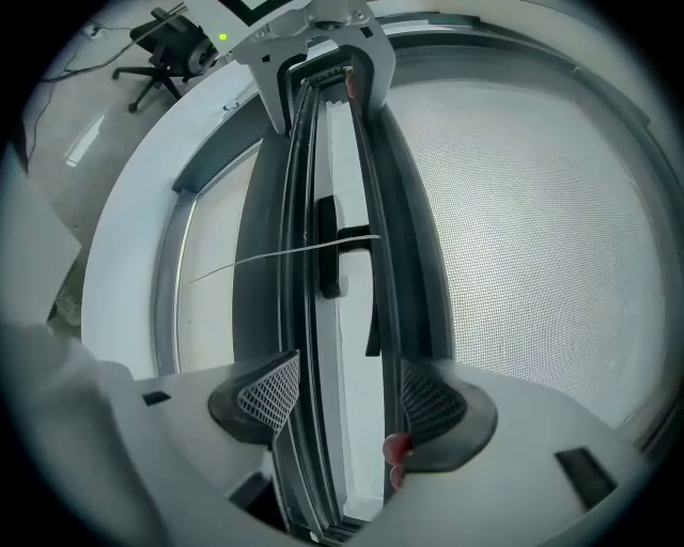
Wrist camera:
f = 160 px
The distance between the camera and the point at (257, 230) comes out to 0.160 metres.
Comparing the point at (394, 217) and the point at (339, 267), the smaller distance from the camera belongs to the point at (394, 217).
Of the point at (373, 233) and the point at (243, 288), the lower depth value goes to the point at (373, 233).
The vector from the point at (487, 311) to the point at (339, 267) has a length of 0.161 metres.
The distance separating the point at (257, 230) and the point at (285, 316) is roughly 0.102 metres.
